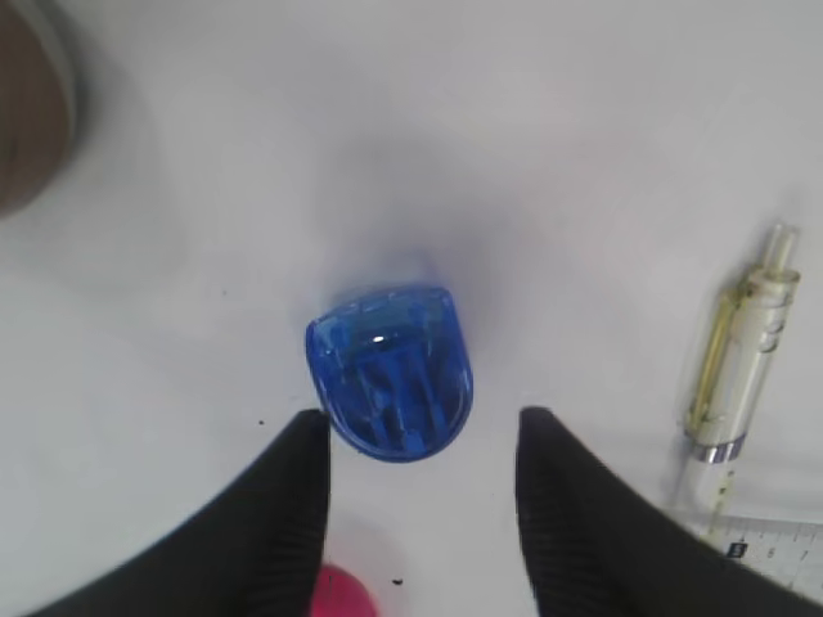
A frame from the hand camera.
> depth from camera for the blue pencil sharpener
roughly 14.6 cm
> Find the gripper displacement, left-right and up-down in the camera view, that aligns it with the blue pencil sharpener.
left: 0.8 cm, up: 0.2 cm
